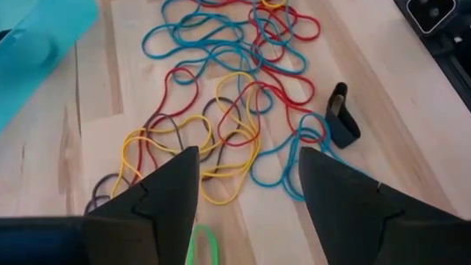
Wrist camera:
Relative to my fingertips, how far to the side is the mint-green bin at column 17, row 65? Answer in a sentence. The side-to-side move that centers the gripper on the mint-green bin is 20.4 cm to the left.
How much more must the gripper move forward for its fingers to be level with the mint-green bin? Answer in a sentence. Along the tool axis, the mint-green bin sits beyond the tool tip by 16.4 cm.
